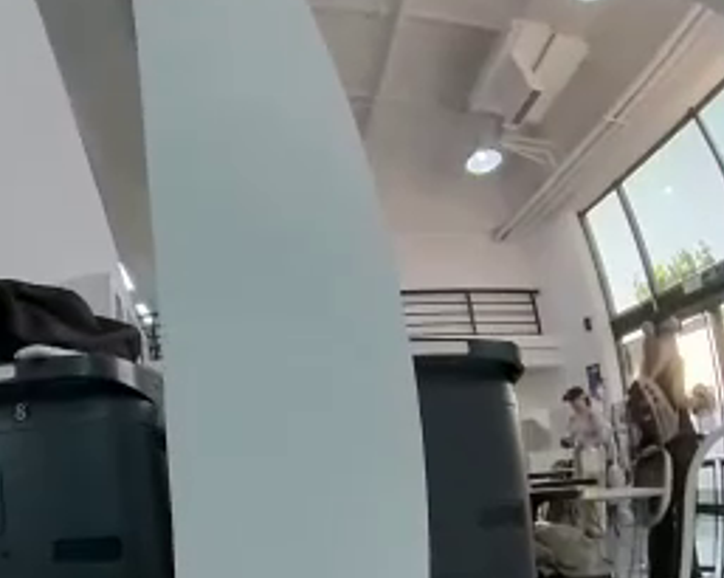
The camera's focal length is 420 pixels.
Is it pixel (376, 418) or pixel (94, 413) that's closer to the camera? Pixel (376, 418)
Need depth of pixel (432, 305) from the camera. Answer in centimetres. 735.6 centimetres
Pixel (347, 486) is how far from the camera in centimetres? 32.4 centimetres
